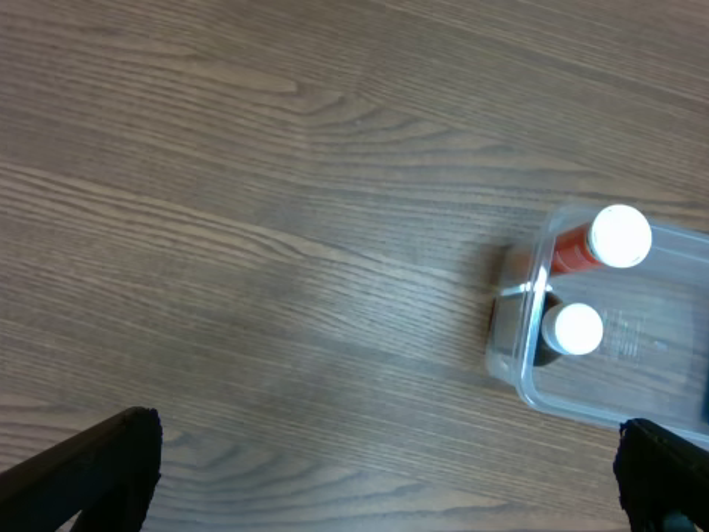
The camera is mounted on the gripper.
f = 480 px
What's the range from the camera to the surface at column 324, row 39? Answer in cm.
39.9 centimetres
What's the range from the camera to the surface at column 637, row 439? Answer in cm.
8.5 centimetres
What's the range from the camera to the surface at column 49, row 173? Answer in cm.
37.1 centimetres
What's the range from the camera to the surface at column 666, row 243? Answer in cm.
31.0 centimetres
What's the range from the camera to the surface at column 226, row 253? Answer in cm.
37.3 centimetres
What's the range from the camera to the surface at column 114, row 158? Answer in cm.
37.6 centimetres
